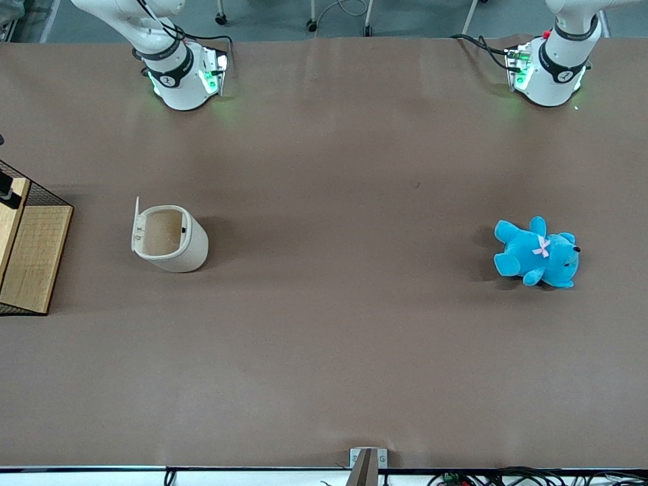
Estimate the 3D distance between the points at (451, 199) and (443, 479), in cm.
66.6
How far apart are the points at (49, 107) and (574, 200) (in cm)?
151.0
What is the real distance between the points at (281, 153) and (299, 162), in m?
0.060
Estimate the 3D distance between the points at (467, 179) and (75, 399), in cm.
109.1
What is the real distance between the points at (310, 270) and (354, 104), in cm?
50.7
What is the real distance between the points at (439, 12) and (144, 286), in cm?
216.4
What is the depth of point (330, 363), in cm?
103.7
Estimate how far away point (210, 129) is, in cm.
127.7
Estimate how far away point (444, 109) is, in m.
1.277
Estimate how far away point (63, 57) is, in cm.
137.1
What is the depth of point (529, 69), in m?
1.257
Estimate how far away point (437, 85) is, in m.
1.306
